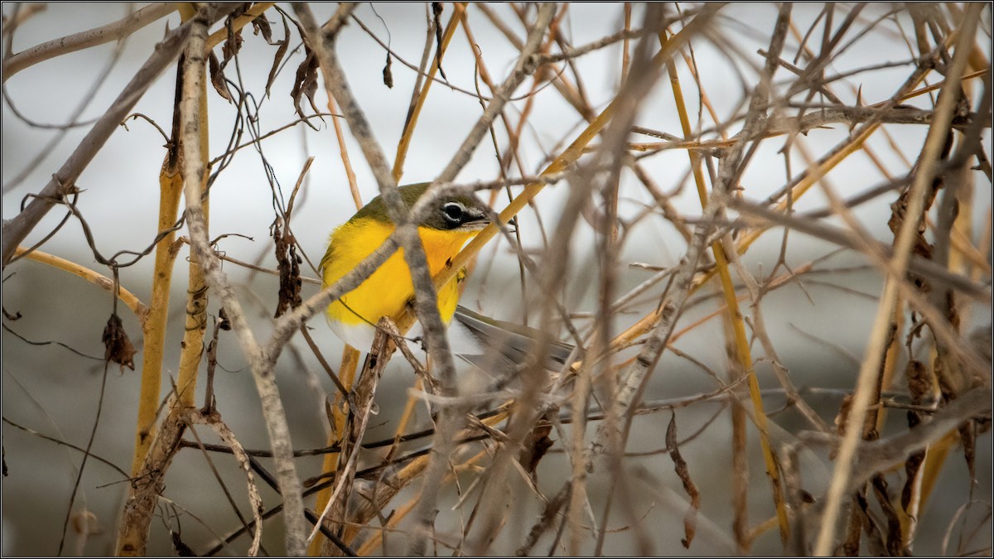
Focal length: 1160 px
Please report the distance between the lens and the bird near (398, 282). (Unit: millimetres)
585 millimetres
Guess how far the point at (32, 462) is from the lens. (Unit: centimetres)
79.2 centimetres
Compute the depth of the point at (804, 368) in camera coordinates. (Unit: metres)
0.817 metres
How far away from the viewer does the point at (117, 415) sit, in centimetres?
81.8 centimetres
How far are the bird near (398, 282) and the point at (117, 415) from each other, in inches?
13.1 inches
